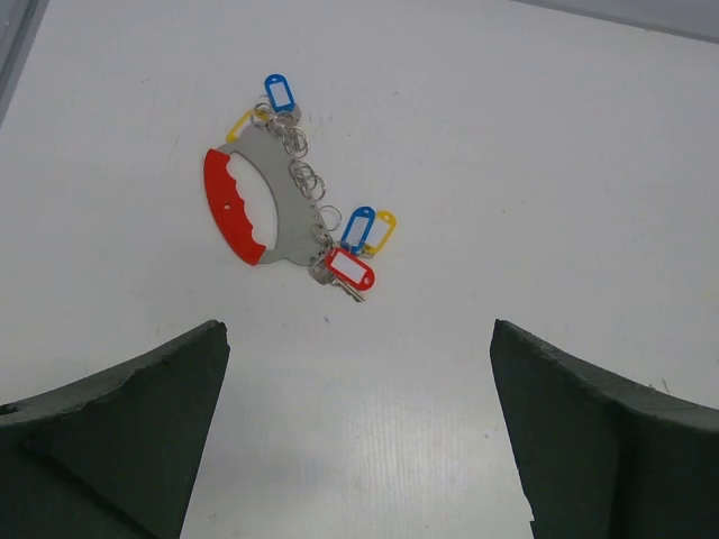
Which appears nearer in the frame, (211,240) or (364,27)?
(211,240)

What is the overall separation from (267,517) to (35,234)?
286mm

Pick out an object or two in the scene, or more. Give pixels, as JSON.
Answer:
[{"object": "keyring", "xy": [273, 208]}]

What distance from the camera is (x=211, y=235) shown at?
1.233 feet

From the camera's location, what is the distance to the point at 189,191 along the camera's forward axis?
1.264 ft

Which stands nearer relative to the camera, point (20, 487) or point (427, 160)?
point (20, 487)

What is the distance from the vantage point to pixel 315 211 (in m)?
0.399

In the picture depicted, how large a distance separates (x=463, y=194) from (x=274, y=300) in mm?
212

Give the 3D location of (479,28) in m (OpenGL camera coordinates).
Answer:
(0.142, 0.292, -0.518)

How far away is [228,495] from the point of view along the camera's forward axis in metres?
0.314

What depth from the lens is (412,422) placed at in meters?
0.355

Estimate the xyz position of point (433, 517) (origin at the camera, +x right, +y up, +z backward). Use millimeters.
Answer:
(56, -186, -334)

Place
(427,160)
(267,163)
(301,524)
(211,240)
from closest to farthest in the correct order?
1. (301,524)
2. (211,240)
3. (267,163)
4. (427,160)

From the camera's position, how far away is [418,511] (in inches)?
13.14

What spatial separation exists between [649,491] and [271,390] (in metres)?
0.305

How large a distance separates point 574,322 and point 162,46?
1.578 feet

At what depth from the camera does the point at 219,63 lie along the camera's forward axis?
436mm

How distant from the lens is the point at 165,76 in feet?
1.377
